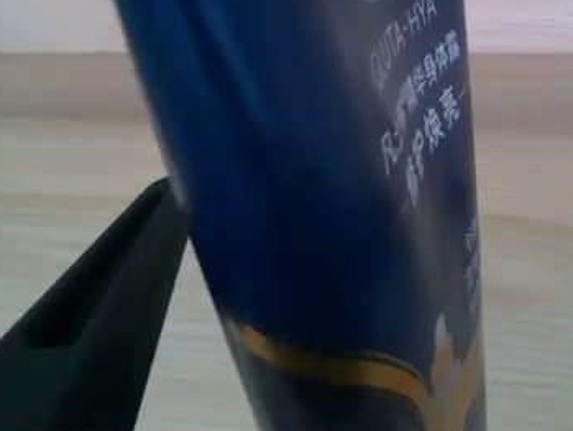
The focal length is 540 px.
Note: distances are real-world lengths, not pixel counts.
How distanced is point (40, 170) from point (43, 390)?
295 mm

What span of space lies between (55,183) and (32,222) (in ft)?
0.121

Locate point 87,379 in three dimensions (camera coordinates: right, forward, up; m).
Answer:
(-0.026, 0.078, -0.022)

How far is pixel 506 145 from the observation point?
11.46 inches

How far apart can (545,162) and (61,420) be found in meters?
0.267

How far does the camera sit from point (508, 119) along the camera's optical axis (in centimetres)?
31.3

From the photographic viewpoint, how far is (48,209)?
30.5cm

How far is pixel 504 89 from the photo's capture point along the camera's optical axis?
34.2cm

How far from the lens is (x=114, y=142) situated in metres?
0.356

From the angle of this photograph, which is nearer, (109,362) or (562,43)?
(109,362)

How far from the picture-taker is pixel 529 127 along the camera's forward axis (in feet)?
0.990

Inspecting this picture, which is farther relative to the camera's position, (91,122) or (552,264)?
(91,122)

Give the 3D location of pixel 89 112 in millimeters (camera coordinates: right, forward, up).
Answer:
(-135, 399, 72)

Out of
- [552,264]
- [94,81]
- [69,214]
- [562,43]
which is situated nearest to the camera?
[552,264]

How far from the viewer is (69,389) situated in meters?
0.074

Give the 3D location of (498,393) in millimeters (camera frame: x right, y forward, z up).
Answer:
(71, 173, -60)

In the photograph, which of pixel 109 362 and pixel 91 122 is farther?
pixel 91 122

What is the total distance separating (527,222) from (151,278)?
19.2cm

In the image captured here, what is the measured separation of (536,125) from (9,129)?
1.141 ft

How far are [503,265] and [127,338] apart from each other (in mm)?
173

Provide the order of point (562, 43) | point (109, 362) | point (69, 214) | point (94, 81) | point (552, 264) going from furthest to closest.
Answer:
point (94, 81) > point (562, 43) > point (69, 214) > point (552, 264) > point (109, 362)

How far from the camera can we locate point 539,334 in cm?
18.8

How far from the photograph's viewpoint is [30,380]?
0.245ft
